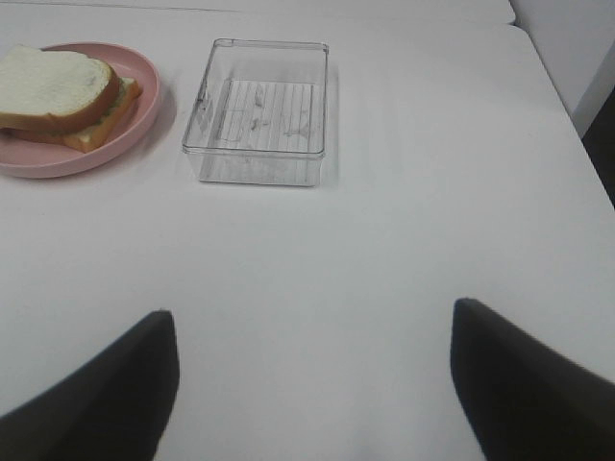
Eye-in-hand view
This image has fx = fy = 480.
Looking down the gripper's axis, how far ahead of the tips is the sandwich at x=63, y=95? About 0.387 metres along the axis.
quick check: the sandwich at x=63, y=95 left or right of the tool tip It's left for the sandwich at x=63, y=95.
